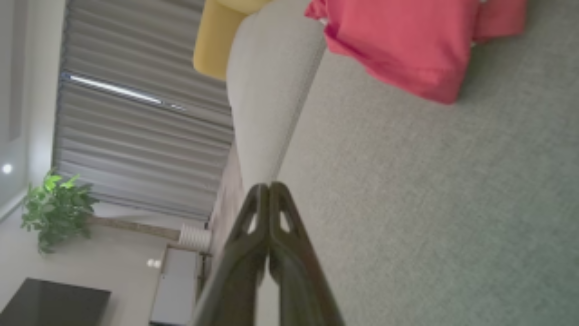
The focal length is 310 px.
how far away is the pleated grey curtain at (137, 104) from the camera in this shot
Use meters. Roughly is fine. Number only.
3.5
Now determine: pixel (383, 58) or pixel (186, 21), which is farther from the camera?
pixel (186, 21)
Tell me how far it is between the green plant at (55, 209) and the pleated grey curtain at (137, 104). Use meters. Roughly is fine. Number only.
1.4
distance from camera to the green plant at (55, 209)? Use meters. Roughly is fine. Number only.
2.8
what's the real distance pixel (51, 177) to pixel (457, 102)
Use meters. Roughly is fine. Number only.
3.8
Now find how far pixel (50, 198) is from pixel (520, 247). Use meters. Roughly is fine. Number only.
3.7
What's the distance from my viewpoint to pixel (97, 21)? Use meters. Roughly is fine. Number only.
3.1
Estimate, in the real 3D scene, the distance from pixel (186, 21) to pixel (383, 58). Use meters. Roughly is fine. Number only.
3.5
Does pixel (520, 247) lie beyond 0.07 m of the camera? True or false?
True
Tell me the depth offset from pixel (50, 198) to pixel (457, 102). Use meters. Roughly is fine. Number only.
-2.7
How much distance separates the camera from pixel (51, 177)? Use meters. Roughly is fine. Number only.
3.0
